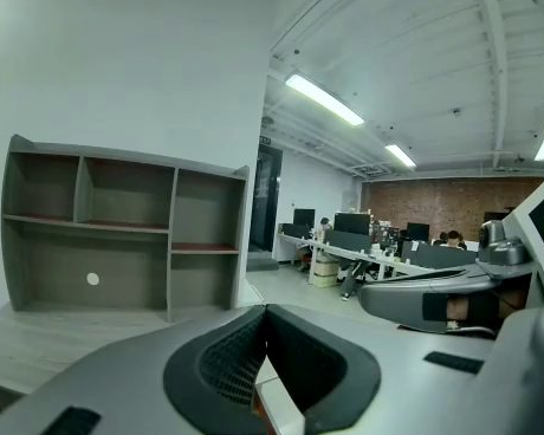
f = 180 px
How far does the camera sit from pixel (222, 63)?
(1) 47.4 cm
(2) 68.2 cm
2

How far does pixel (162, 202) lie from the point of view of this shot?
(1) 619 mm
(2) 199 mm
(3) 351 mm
1

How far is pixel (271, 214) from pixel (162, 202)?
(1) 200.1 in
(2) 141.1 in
2

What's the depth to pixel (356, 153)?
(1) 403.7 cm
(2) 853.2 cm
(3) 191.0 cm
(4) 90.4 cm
1

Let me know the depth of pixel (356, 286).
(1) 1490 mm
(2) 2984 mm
2

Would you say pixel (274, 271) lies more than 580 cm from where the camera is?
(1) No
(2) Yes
1

